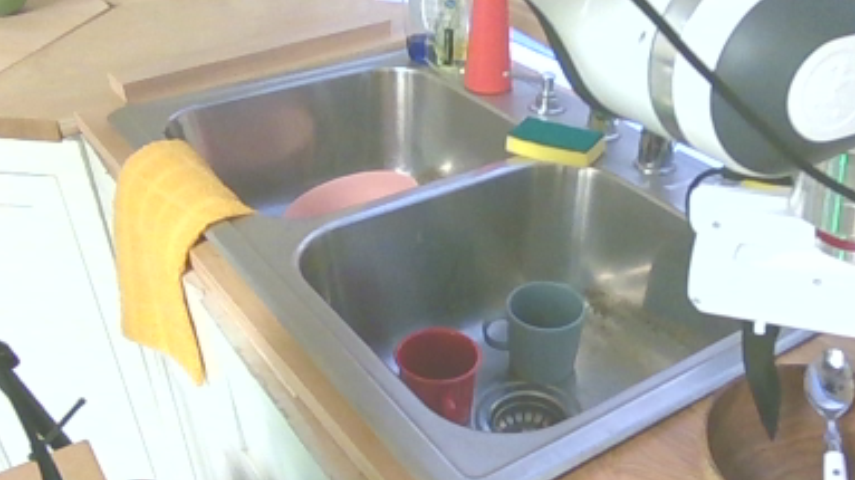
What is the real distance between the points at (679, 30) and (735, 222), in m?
0.158
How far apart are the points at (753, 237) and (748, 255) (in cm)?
1.4
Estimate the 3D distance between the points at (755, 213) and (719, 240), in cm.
2.8
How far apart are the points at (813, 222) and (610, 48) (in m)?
0.146
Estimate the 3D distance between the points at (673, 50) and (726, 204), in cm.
14.8
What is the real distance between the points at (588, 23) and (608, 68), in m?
0.027
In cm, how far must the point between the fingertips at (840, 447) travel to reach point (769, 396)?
6.0
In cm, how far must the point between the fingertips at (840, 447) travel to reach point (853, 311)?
11.6
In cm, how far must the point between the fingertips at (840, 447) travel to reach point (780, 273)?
14.0
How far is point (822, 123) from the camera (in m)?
0.376
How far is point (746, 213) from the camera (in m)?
0.509
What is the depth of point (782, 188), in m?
0.505
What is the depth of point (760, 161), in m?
0.387
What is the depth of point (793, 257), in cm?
51.1
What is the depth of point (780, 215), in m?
0.500
